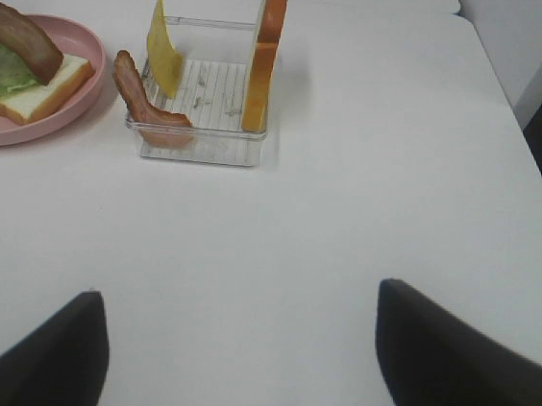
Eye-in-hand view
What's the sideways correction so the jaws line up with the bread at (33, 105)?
0.192 metres to the left
